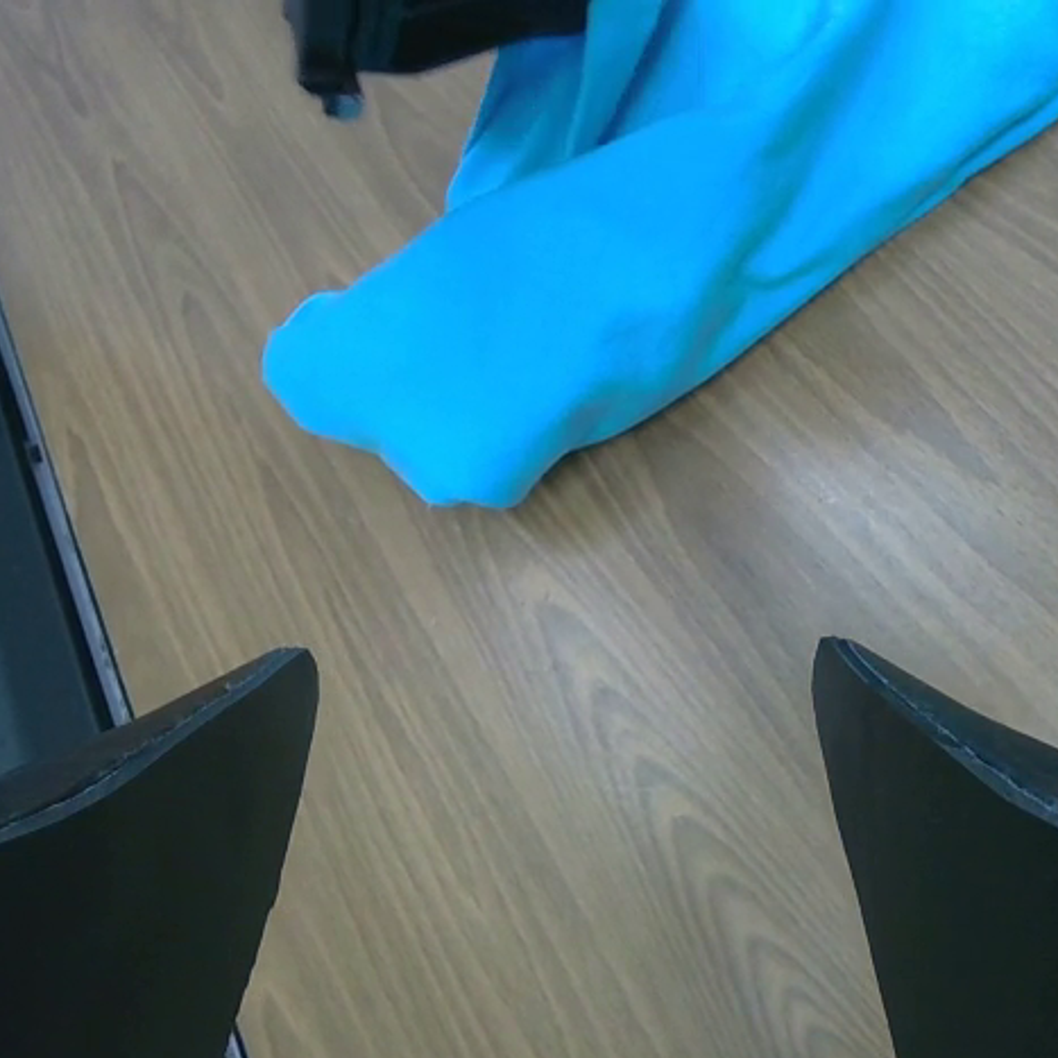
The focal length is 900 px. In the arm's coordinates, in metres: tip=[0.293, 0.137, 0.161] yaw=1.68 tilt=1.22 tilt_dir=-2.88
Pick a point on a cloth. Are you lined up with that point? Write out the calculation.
Cloth: at (676, 168)
Going straight down, the gripper lands at: (762, 743)
Gap right in the image ≈ 0.005 m (measured parallel to the ground, though from here the point appears left of the landing spot)
Gap up in the image ≈ 0.152 m
Image right, in the arm's axes = (cos(yaw), sin(yaw)) = (cos(1.68), sin(1.68)) = (-0.109, 0.994)
Image up, in the arm's axes = (-sin(yaw), cos(yaw)) = (-0.994, -0.109)
Move = gap right × image right + gap up × image up = 0.005 × (-0.109, 0.994) + 0.152 × (-0.994, -0.109) = (-0.152, -0.012) m
Target = tip + move = (0.293, 0.137) + (-0.152, -0.012) = (0.141, 0.125) m
Distance to move = √((-0.152)² + (-0.012)²) = 0.152 m
Lined up (within 0.02 m)? 0.152 ≥ 0.02, so no
